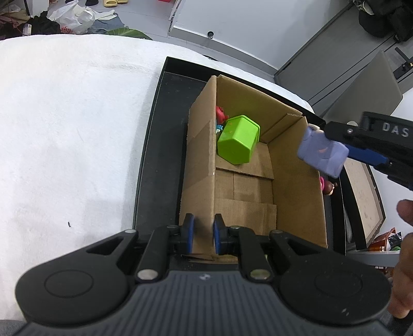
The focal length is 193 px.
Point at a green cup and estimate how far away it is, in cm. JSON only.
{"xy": [238, 143], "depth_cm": 24.4}
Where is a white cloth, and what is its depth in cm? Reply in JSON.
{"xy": [64, 134], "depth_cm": 20.5}
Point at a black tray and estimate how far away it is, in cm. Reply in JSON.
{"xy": [152, 165], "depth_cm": 24.1}
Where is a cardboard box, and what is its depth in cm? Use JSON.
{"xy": [296, 195], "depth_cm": 24.8}
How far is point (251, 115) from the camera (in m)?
0.27
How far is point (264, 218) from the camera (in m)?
0.27
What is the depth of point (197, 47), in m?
1.15
